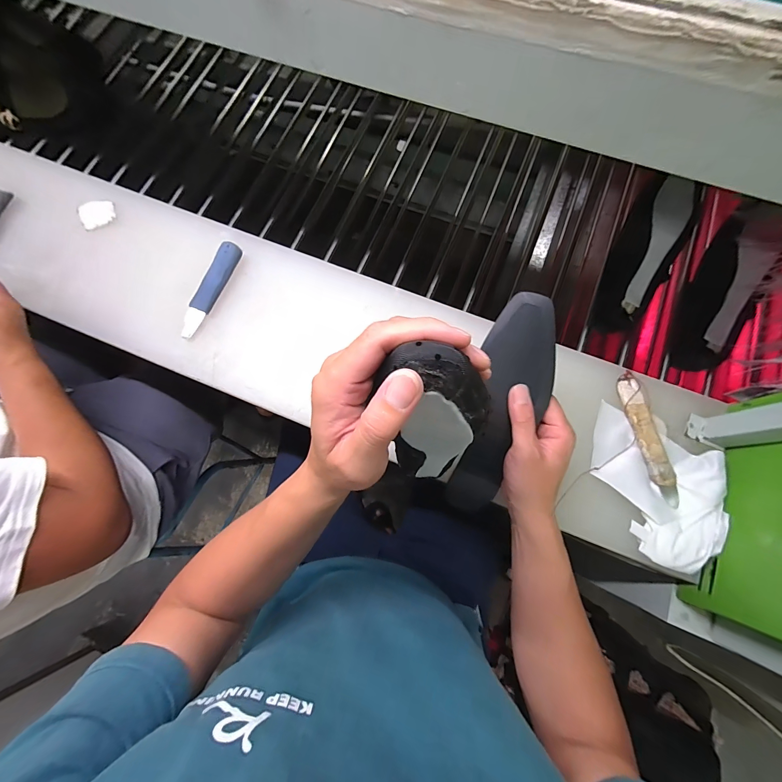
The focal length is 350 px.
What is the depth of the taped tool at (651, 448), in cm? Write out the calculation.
Opposite edges: (622, 373), (675, 508)
Real span across the line of sight ≈ 18.9 cm
Span in pixels = √((675 - 622)² + (508 - 373)²) = 145 px
Depth = focal length · real span / span in pixels = 350 · 18.9 / 145 = 45.6 cm
